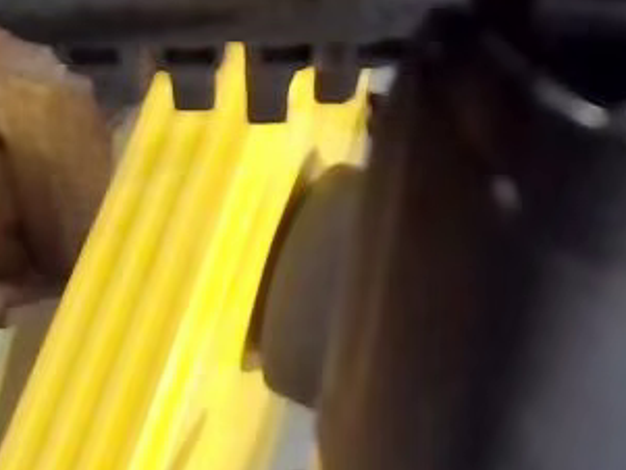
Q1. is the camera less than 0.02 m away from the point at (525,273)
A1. No.

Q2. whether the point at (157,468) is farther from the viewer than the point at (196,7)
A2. Yes.

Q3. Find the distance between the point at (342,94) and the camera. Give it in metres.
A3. 0.097

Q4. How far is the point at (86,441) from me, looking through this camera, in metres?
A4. 0.206

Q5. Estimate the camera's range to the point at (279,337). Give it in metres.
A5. 0.321

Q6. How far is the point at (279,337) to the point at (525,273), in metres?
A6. 0.272

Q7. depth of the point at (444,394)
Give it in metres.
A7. 0.064

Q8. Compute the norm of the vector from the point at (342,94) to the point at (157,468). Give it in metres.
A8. 0.166

